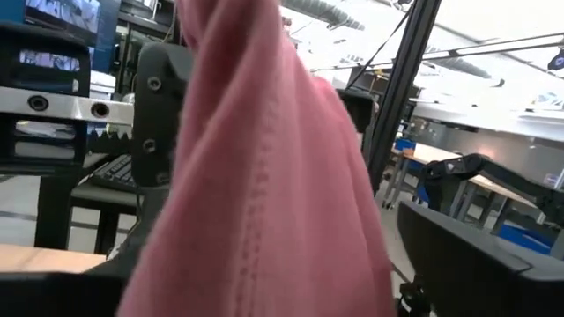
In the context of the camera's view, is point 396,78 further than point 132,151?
Yes

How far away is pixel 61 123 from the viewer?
0.123m

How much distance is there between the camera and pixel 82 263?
0.599 m

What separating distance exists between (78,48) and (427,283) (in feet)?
0.537

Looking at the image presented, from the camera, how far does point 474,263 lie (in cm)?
6.8

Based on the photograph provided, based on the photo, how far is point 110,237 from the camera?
892mm

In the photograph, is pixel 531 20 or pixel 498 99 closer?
pixel 531 20

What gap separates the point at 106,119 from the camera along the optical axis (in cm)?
12.4

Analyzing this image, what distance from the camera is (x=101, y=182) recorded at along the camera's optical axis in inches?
31.75

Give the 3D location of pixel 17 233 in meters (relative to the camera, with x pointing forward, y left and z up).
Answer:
(1.900, 1.796, -0.485)

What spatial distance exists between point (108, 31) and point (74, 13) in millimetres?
238

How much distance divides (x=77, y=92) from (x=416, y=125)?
243.76 inches

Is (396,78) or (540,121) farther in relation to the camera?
(540,121)

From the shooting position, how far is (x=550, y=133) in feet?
14.814

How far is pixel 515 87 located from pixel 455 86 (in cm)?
88.4

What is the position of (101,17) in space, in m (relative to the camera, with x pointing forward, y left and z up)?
(1.041, 0.673, 0.534)

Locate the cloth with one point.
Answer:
(263, 176)

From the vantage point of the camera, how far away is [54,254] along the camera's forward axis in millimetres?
605
